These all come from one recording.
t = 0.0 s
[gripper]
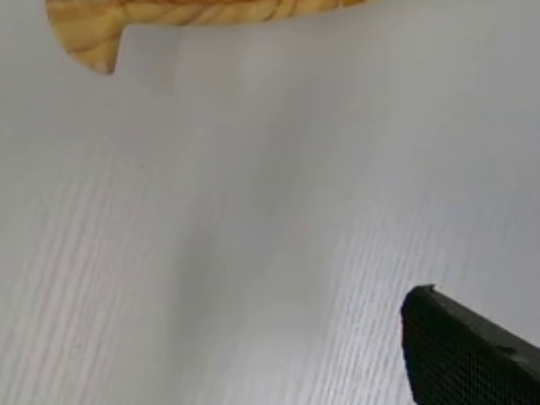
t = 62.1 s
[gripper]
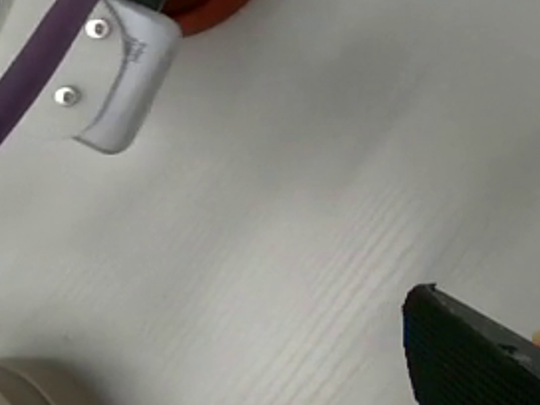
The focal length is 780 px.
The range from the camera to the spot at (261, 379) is 337 mm.
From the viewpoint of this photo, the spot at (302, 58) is 346 mm away.
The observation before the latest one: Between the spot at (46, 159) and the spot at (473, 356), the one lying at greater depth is the spot at (46, 159).
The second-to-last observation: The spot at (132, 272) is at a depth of 285 mm.
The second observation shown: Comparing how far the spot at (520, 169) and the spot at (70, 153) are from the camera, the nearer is the spot at (520, 169).
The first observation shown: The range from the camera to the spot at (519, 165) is 288 mm.
